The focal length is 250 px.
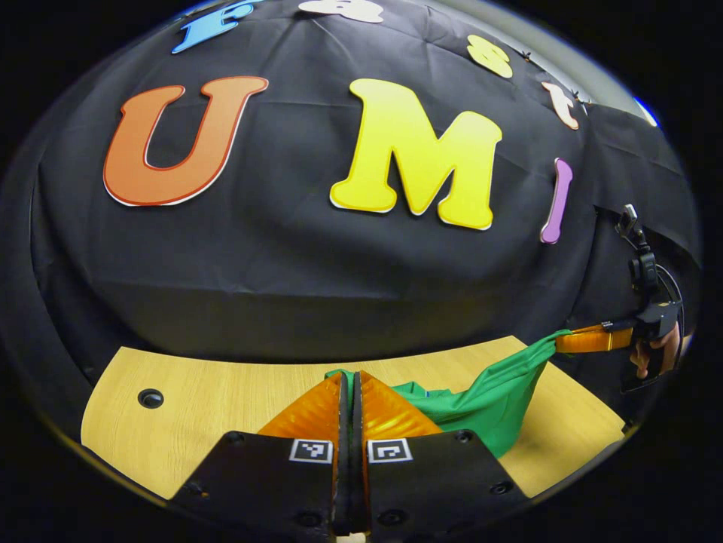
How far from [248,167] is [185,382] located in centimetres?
42.0

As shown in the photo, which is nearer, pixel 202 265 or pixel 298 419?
pixel 298 419

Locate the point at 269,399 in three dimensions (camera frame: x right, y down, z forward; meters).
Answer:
(-0.151, 0.238, 0.324)

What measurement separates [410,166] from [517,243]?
31.2 cm

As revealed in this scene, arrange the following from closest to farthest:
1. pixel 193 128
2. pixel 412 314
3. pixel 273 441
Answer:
pixel 273 441, pixel 193 128, pixel 412 314

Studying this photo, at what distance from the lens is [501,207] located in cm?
44.2

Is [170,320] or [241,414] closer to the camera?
[241,414]

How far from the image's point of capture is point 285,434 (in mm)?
71

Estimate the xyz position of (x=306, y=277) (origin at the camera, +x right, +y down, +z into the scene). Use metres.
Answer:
(-0.087, 0.011, 0.376)

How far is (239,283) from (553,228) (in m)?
0.74

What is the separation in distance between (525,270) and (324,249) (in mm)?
514

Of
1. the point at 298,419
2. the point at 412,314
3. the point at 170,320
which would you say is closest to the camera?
the point at 298,419

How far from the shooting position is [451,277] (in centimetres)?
46.4

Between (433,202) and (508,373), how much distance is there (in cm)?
32.9

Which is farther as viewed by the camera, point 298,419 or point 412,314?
point 412,314

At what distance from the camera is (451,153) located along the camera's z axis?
375 mm

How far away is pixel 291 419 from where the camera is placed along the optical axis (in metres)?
0.08

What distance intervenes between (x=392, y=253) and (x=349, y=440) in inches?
14.05

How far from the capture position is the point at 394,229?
394 millimetres

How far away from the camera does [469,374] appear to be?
448 millimetres

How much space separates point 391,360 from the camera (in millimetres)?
484

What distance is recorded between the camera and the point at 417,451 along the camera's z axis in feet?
0.18

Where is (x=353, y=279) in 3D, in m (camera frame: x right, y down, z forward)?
(-0.013, 0.015, 0.400)
